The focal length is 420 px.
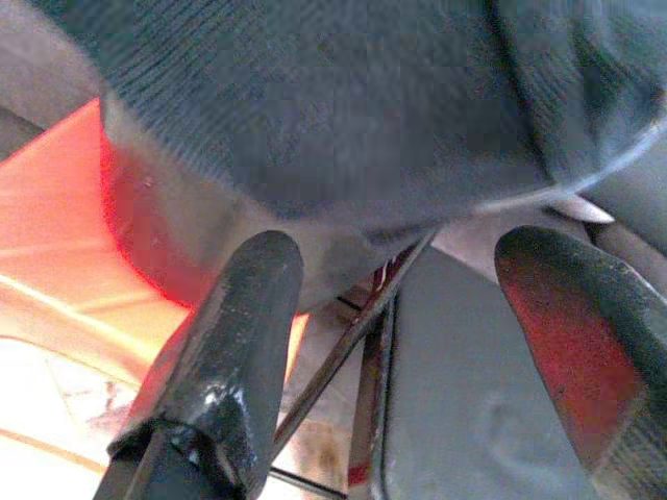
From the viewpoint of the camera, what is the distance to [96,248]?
12.45 inches

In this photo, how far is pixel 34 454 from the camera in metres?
0.57

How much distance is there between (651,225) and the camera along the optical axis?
0.47 meters

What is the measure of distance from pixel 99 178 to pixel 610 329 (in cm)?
37.2

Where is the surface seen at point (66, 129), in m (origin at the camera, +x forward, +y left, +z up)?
(0.350, 0.222, 0.094)

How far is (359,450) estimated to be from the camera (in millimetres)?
396

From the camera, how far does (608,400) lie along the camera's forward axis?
6.3 centimetres

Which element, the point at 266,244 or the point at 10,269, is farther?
the point at 10,269

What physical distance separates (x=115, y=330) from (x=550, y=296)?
0.30 meters

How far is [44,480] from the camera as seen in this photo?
55.9 centimetres

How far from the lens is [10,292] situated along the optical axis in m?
0.28

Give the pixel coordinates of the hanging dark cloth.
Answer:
(314, 116)

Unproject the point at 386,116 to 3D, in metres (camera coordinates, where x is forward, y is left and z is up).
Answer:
(0.096, -0.012, 0.029)

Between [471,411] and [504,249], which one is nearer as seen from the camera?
[504,249]

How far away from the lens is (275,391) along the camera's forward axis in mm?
69

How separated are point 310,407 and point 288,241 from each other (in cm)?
47.2

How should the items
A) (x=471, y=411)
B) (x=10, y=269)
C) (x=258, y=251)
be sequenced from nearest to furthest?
(x=258, y=251)
(x=10, y=269)
(x=471, y=411)

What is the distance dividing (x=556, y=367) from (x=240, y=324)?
0.06 metres
